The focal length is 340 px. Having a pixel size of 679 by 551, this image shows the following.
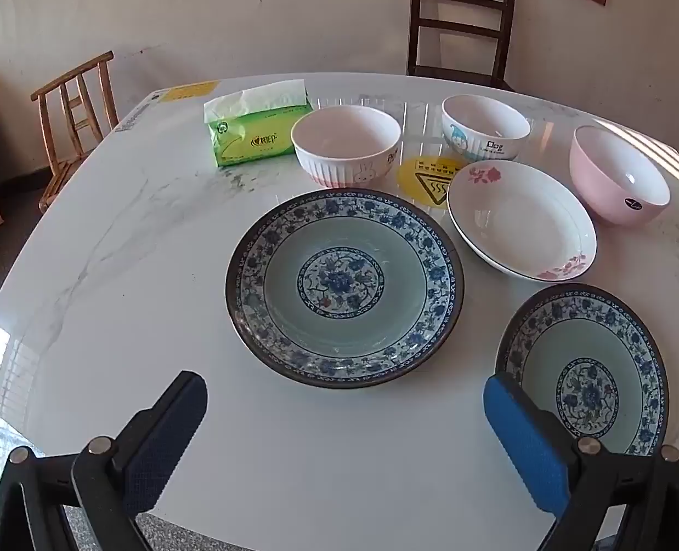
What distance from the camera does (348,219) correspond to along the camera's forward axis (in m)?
0.323

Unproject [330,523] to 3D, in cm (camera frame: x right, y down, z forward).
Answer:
(-0.7, 16.9, 18.3)

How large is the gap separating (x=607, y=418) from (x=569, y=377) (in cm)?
5.7

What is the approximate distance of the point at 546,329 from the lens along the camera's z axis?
0.245 meters

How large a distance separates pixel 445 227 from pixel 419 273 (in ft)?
0.236

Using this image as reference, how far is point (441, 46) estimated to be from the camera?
91.2 cm

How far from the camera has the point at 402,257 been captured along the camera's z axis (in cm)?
29.7

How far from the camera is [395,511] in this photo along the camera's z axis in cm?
18.6

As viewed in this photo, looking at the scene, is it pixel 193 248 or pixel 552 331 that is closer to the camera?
pixel 552 331

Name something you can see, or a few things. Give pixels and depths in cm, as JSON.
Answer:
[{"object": "white marble table", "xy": [131, 279], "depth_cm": 30.6}, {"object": "white floral plate", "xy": [520, 218], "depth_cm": 33.2}, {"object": "green tissue pack", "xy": [254, 131], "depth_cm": 36.2}, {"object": "pink bowl", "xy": [619, 174], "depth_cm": 32.4}, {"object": "yellow round sticker", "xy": [430, 180], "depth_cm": 36.7}]

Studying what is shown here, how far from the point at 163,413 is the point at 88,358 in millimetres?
271

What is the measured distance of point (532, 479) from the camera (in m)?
0.066

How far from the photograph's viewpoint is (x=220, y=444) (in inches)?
8.54

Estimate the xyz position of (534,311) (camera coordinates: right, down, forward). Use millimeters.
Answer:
(163, 30, 247)

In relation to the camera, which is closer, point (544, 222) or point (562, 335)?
point (562, 335)

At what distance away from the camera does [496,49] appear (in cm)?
87.2

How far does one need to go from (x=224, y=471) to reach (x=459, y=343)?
0.207m

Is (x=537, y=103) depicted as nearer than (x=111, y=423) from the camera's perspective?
No
